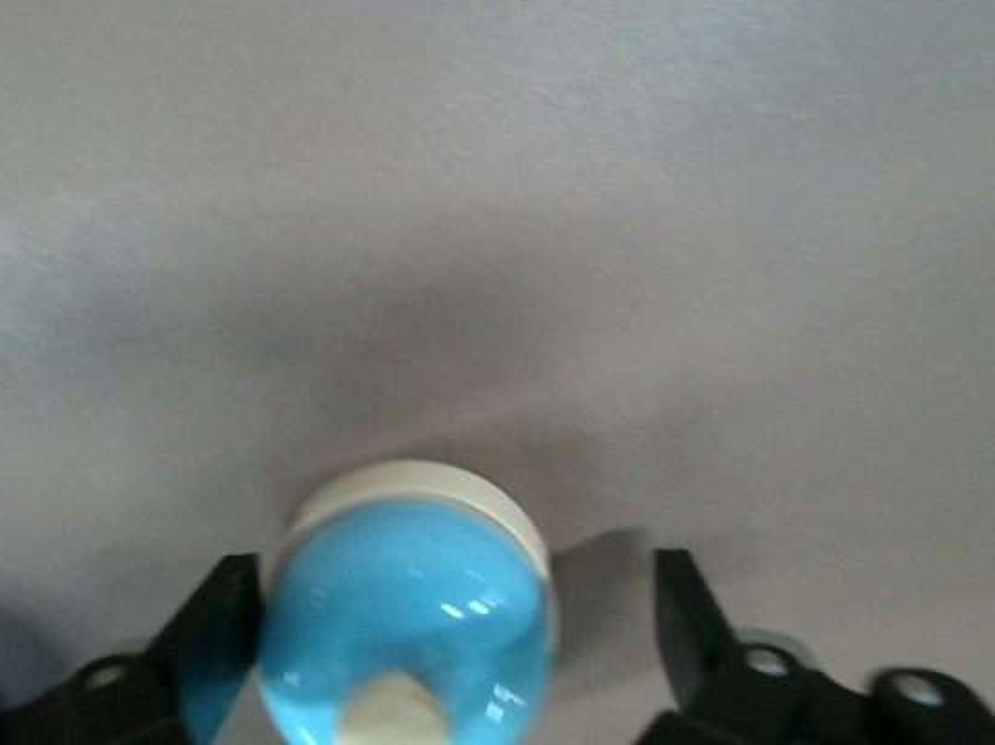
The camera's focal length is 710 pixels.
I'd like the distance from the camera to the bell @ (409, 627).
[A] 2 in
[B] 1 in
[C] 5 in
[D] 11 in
[C] 5 in
